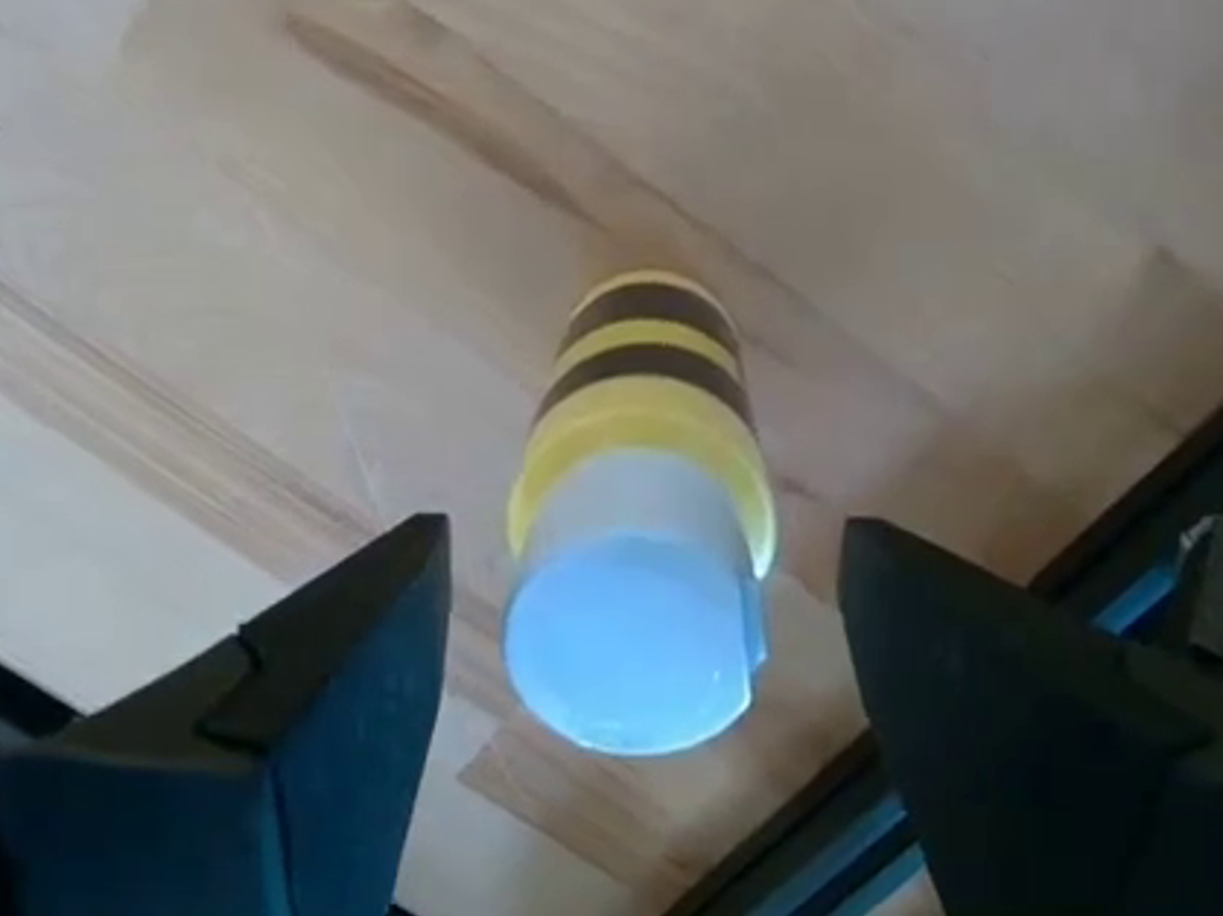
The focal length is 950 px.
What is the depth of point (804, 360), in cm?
18.4
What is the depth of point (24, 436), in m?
0.208
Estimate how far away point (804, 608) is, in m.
0.203
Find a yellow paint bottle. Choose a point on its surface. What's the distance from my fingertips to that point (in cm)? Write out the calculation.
Where the fingertips would meet: pixel (659, 559), depth ≈ 10.9 cm
Yellow paint bottle: pixel (634, 535), depth ≈ 9.1 cm
Ahead = object depth - fingertip depth = 9.1 - 10.9 = -1.8 cm
Right of the fingertips ≈ -0.4 cm
Down from the fingertips ≈ -0.5 cm
Total distance = sqrt(ahead^2 + right^2 + down^2) = sqrt((-1.8)^2 + (-0.4)^2 + (-0.5)^2) = 1.9 cm
